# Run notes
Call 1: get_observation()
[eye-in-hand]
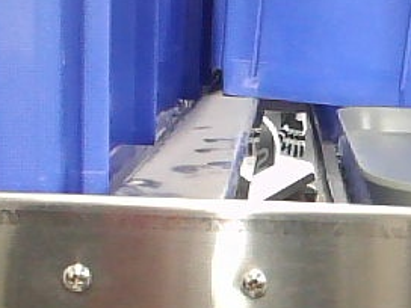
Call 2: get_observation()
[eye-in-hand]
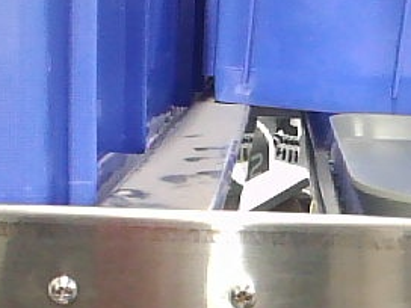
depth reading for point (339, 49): 48.9 centimeters
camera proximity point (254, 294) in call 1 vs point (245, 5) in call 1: Point (254, 294) in call 1
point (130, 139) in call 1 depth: 28.9 centimeters
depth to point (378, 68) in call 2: 49.3 centimeters
